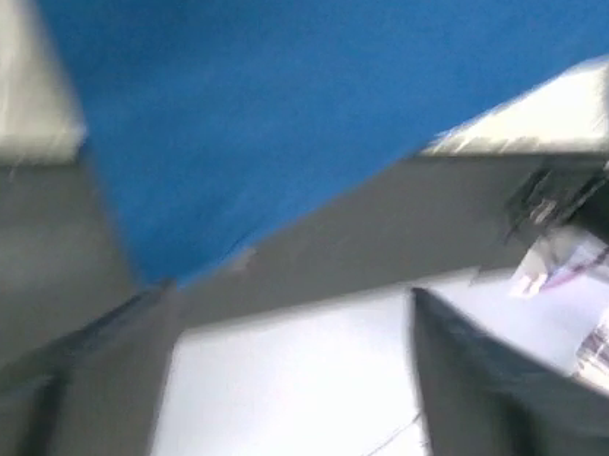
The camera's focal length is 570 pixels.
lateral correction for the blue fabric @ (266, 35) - left
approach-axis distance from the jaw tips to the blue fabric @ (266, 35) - 15 cm
